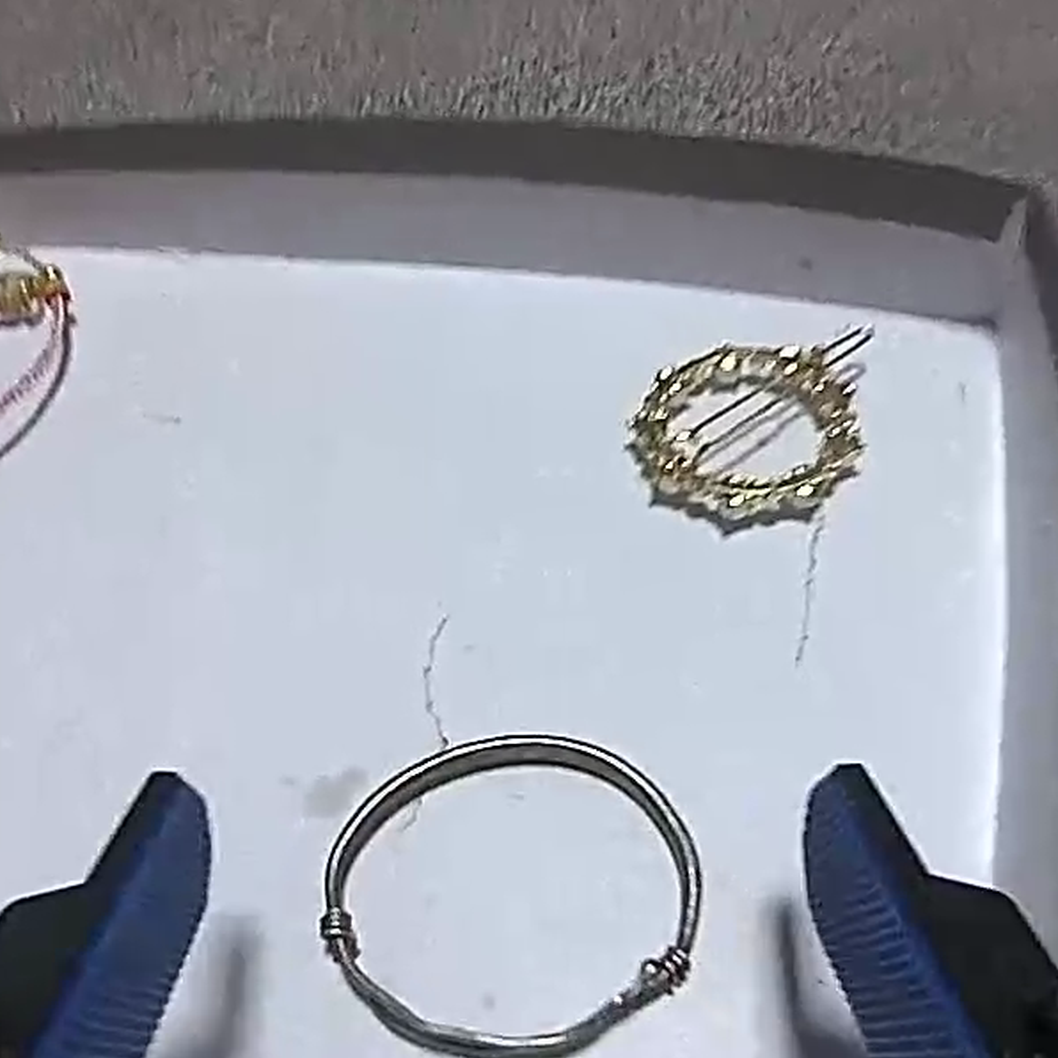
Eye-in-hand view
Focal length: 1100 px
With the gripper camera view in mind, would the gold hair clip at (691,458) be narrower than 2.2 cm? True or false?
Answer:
false
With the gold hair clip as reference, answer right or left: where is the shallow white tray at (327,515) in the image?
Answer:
left
